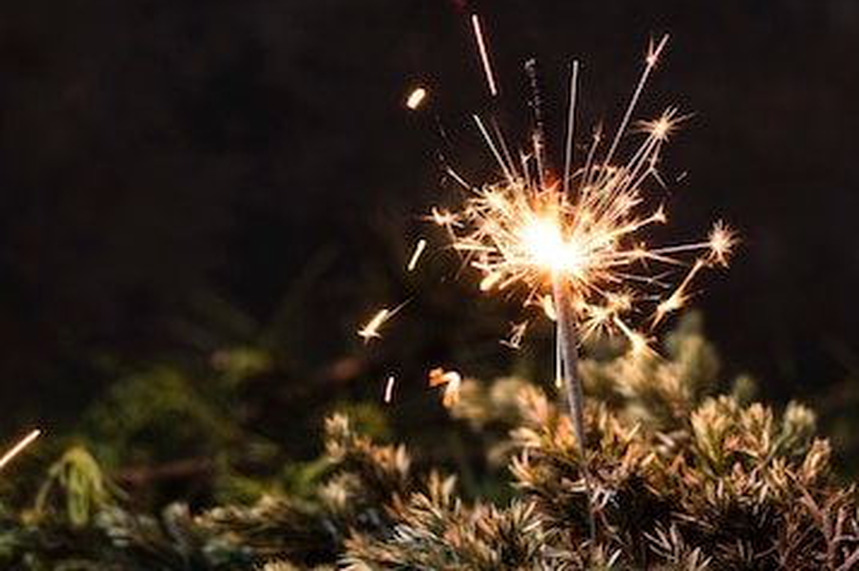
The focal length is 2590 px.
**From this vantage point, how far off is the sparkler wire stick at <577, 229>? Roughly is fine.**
66cm

